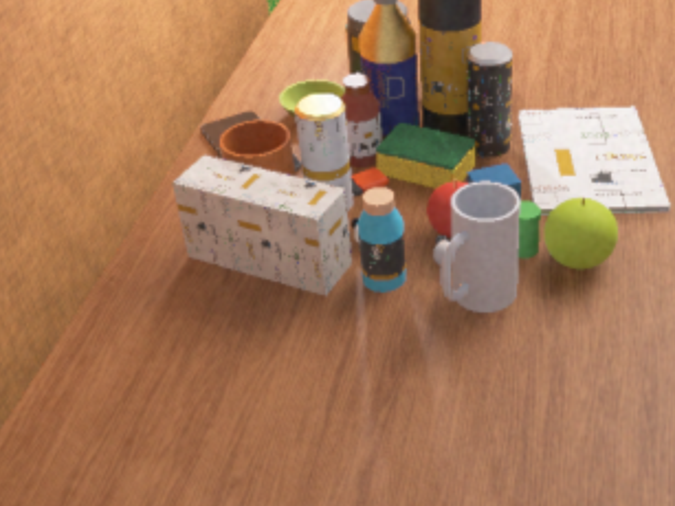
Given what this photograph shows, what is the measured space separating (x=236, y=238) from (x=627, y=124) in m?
0.52

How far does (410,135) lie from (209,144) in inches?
10.26

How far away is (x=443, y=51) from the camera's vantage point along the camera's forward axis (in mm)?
1166

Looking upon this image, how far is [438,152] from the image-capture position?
1.16 metres

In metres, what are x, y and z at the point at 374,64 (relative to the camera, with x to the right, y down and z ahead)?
(0.045, -0.223, 1.180)

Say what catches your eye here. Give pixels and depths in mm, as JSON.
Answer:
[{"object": "bottle", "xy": [381, 243], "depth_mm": 985}, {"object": "can", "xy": [324, 141], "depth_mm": 1067}, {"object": "sponge", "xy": [425, 155], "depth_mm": 1153}, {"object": "box", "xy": [264, 223], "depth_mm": 1007}]

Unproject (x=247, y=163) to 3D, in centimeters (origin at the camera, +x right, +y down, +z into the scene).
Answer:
(-9.3, -9.4, 106.0)

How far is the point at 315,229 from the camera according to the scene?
0.98 metres

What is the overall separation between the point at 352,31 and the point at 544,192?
1.099ft

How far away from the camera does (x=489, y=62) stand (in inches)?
44.14

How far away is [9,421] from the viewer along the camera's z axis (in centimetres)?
93.0

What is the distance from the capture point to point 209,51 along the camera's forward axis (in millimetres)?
1867

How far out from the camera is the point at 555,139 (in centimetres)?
121.0

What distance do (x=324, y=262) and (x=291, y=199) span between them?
7.1cm

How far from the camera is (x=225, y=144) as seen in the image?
1.10 m
